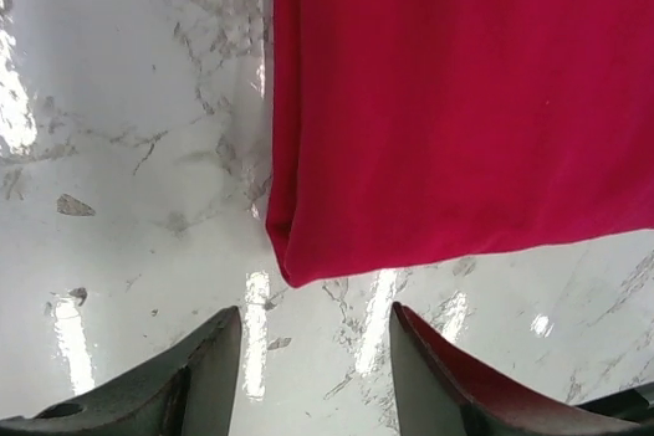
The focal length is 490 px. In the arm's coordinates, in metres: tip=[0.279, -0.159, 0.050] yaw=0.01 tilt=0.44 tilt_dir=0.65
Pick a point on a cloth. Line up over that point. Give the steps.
Cloth: at (475, 103)
Where the gripper would land: (290, 276)
Error right in the picture ≈ 0.066 m
Error up in the picture ≈ 0.050 m
Picture right, in the arm's axes = (cos(yaw), sin(yaw)) = (cos(0.01), sin(0.01)) = (1.000, 0.010)
Picture up, in the arm's axes = (-sin(yaw), cos(yaw)) = (-0.010, 1.000)
Move = error right · picture right + error up · picture up = 0.066 · (1.000, 0.010) + 0.050 · (-0.010, 1.000) = (0.066, 0.051) m
Goal = tip + move = (0.279, -0.159) + (0.066, 0.051) = (0.345, -0.108) m
Length of the move = √(0.066² + 0.051²) = 0.083 m
Already lined up (within 0.02 m)? 0.083 ≥ 0.02, so no
